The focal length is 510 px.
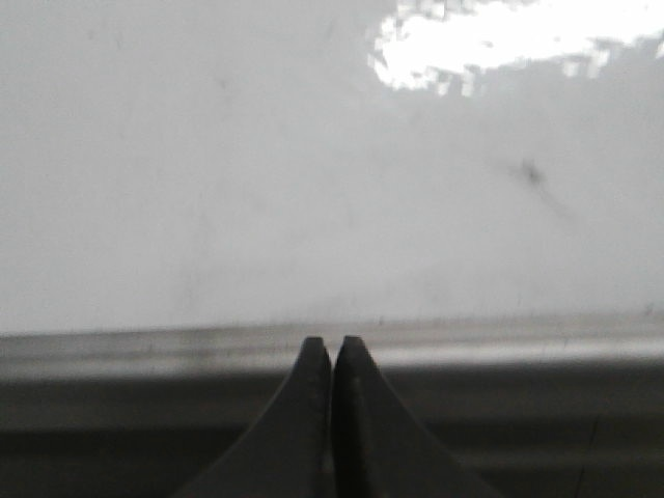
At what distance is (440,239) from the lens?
222 millimetres

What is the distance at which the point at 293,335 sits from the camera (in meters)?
0.221

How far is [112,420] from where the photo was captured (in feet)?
0.759

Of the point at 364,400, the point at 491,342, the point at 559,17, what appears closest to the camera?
the point at 364,400

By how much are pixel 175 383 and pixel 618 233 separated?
0.197 m

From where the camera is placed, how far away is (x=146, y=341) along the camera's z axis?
8.88 inches

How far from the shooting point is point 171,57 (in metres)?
0.246

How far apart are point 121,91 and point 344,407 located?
0.690 ft

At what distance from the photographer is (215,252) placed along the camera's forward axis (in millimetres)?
230

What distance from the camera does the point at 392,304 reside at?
8.65 inches

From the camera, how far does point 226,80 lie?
243 mm

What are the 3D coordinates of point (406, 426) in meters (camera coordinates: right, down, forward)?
(0.011, 0.030, 0.078)

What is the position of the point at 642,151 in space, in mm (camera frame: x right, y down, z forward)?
(132, -33, 220)

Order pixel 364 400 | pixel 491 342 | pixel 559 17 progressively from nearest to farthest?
pixel 364 400
pixel 491 342
pixel 559 17

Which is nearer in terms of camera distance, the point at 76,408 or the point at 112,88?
the point at 76,408

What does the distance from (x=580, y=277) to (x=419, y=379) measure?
0.260ft

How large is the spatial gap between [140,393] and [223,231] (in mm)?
78

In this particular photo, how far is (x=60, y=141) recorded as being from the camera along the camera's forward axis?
245 millimetres

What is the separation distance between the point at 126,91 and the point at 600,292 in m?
0.231

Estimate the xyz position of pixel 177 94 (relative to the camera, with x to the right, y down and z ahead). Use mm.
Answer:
(-73, -63, 244)

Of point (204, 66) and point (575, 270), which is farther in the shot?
point (204, 66)

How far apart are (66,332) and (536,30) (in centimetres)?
25.0

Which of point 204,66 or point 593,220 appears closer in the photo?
point 593,220
